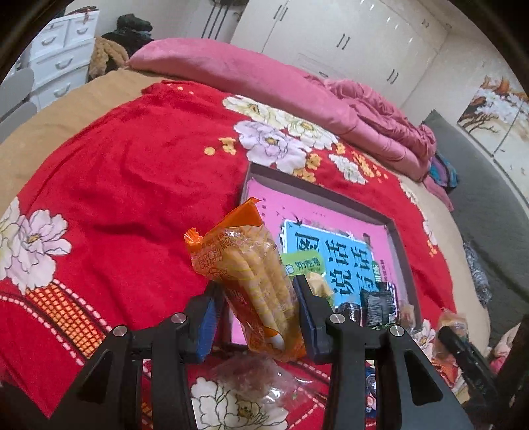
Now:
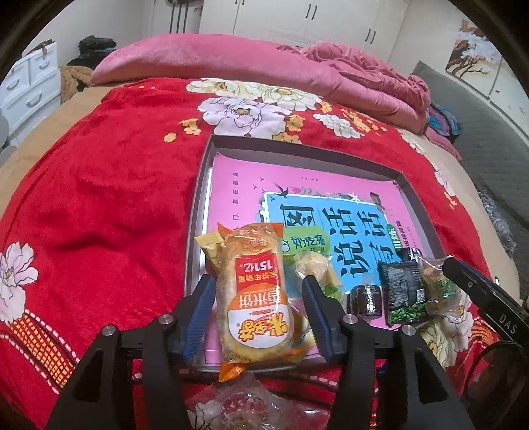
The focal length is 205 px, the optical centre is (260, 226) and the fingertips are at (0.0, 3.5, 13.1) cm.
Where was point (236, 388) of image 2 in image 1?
[255, 359]
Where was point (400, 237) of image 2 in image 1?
[381, 273]
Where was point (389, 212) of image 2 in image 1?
[376, 251]
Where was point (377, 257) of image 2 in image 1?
[361, 285]
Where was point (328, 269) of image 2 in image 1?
[322, 283]
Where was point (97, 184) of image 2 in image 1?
[145, 179]
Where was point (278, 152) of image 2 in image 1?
[299, 187]
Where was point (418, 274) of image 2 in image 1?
[391, 302]
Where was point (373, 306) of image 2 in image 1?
[354, 318]
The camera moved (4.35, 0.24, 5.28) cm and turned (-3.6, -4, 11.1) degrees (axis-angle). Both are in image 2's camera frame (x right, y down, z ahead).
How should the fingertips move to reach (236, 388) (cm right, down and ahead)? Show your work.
Same point in image 1: (255, 359)
Lens distortion: too large to triangulate
Depth ≈ 9.0 cm
Right of the camera ≈ -1.4 cm
Down from the camera ≈ 9.3 cm
From the fingertips = (right, down, depth) − fingertips = (-1.4, 9.3, 9.0) − (0.0, 3.5, 13.1) = (-1.4, 5.8, -4.1) cm
Would the fingertips close on that exact spot? no
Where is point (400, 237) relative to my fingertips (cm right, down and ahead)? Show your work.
Same point in image 1: (381, 273)
Lens distortion: too large to triangulate
Depth ≈ 22.7 cm
Right of the camera ≈ 18.7 cm
Down from the camera ≈ 1.4 cm
From the fingertips = (right, down, depth) − fingertips = (18.7, 1.4, 22.7) − (0.0, 3.5, 13.1) = (18.7, -2.1, 9.6) cm
Would the fingertips close on that exact spot? no
